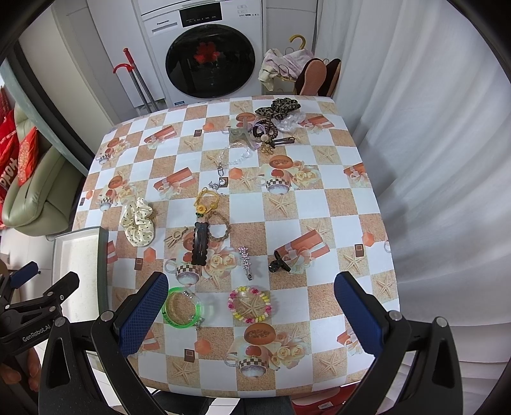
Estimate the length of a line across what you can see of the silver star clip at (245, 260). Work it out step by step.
Actual size ~ 6.3 cm
Opposite edges: (242, 246), (250, 280)
Size in pixels = sqrt((250 - 242)**2 + (280 - 246)**2) = 35 px
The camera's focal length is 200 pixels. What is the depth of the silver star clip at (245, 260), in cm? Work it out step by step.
Distance = focal length * actual size / size in pixels = 200 * 6.3 / 35 = 36.0 cm
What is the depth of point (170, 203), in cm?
39.7
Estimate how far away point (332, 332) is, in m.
0.285
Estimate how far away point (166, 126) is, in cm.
48.8
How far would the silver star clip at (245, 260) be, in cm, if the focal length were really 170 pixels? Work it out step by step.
Distance = focal length * actual size / size in pixels = 170 * 6.3 / 35 = 30.6 cm
